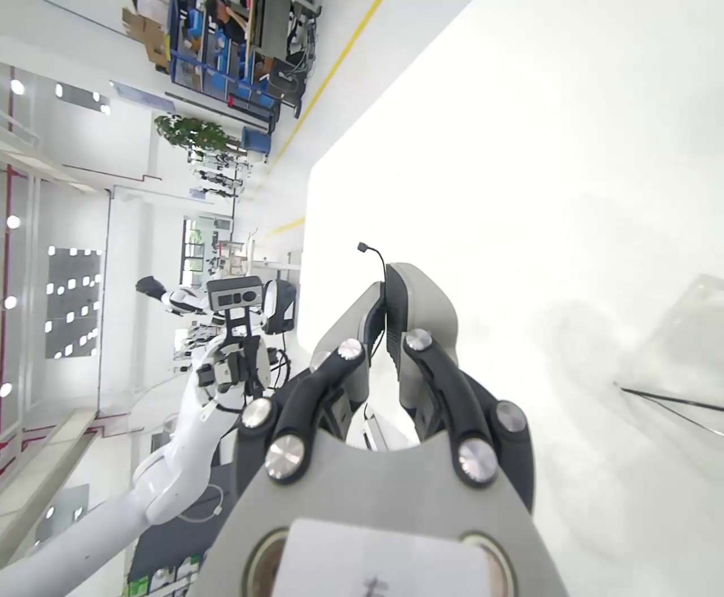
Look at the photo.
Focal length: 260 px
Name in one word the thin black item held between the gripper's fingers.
Cable

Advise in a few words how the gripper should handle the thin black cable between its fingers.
Grip gently, avoid yanking

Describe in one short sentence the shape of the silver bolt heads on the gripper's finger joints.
They are round, like small discs.

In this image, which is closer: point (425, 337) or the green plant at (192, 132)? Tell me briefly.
Out of point (425, 337) and the green plant at (192, 132), closest to the camera is point (425, 337).

